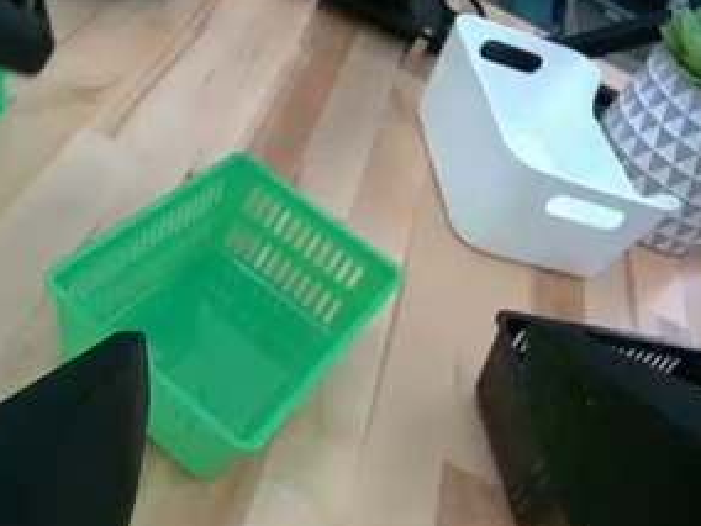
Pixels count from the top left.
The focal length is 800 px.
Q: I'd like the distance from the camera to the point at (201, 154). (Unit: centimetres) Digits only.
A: 51.4
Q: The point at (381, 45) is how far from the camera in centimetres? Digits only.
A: 73.3
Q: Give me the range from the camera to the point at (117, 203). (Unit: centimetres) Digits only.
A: 44.9
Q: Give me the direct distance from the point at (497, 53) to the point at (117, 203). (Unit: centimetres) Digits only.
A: 37.2
